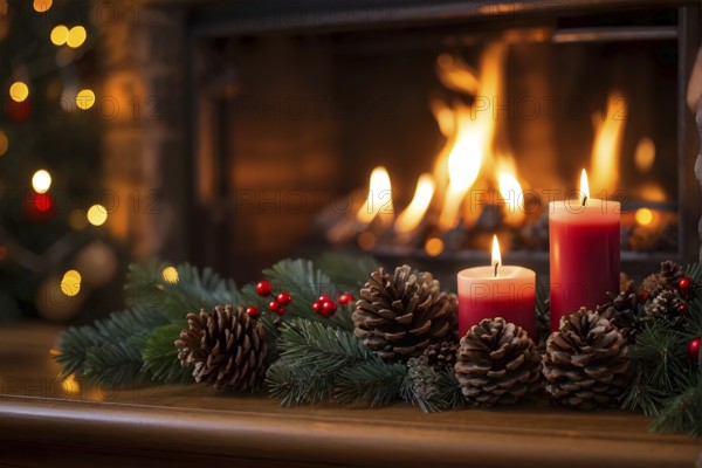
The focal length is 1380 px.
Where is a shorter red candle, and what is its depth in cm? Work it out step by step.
Location: (497, 295)
Endpoints: (459, 291), (535, 297)
Apparent size = sqrt((535 - 459)**2 + (297 - 291)**2) = 76 px
Physical size ~ 7.3 cm
Depth = focal length * physical size / apparent size = 1380 * 7.3 / 76 = 132.6 cm
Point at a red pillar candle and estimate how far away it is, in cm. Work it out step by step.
Location: (583, 252)
Endpoints: (557, 329), (584, 171)
Apparent size = sqrt((584 - 557)**2 + (329 - 171)**2) = 160 px
Physical size ~ 15.4 cm
Depth = focal length * physical size / apparent size = 1380 * 15.4 / 160 = 132.8 cm
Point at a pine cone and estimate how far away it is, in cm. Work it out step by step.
Location: (404, 314)
Endpoints: (353, 318), (456, 308)
Apparent size = sqrt((456 - 353)**2 + (318 - 308)**2) = 103 px
Physical size ~ 10.1 cm
Depth = focal length * physical size / apparent size = 1380 * 10.1 / 103 = 135.3 cm
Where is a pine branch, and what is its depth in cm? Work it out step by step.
Location: (104, 335)
Endpoints: (55, 358), (162, 311)
Apparent size = sqrt((162 - 55)**2 + (358 - 311)**2) = 117 px
Physical size ~ 12.5 cm
Depth = focal length * physical size / apparent size = 1380 * 12.5 / 117 = 147.4 cm
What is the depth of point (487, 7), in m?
1.61
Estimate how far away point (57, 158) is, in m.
2.07
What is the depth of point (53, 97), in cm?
205.6
